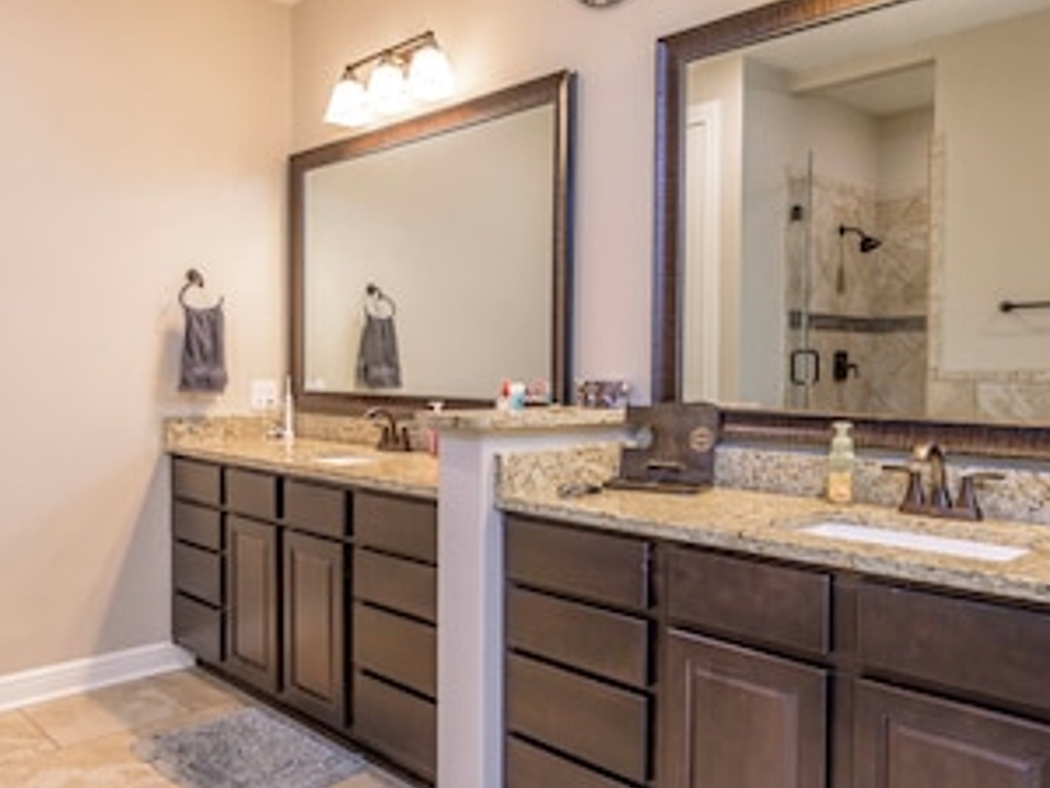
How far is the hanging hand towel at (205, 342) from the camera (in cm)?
351.6
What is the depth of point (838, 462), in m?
2.088
